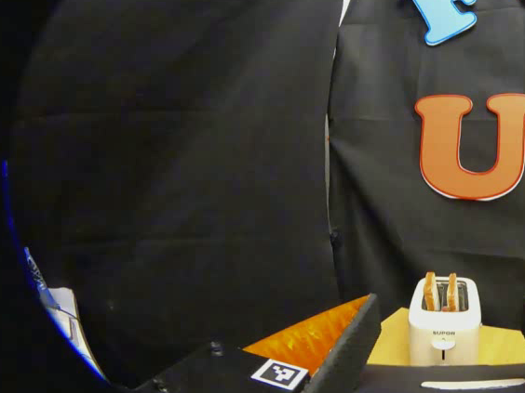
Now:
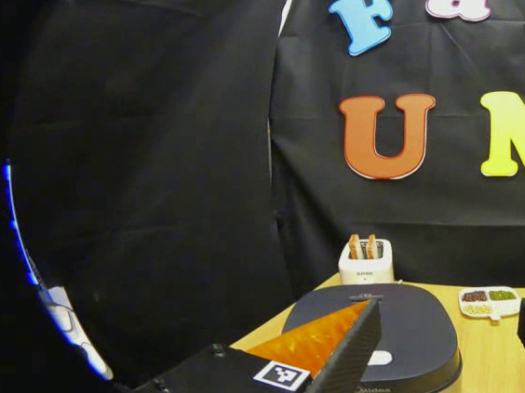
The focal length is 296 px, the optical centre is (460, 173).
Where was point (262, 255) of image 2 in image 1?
[310, 280]
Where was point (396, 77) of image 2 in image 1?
[486, 73]
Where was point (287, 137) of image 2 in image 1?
[349, 141]
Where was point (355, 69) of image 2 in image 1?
[433, 61]
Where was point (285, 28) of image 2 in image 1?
[347, 15]
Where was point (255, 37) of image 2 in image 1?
[311, 24]
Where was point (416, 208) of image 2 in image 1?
[508, 237]
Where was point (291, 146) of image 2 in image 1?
[354, 152]
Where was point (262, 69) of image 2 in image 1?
[319, 59]
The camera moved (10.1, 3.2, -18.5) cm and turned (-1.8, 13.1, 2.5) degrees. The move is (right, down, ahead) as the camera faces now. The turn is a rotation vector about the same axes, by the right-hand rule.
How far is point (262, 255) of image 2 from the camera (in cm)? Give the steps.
In image 1: (310, 280)
Lens distortion: too large to triangulate
Depth: about 79.9 cm
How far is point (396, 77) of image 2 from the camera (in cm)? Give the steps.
In image 1: (486, 73)
Lens distortion: too large to triangulate
Depth: about 89.8 cm
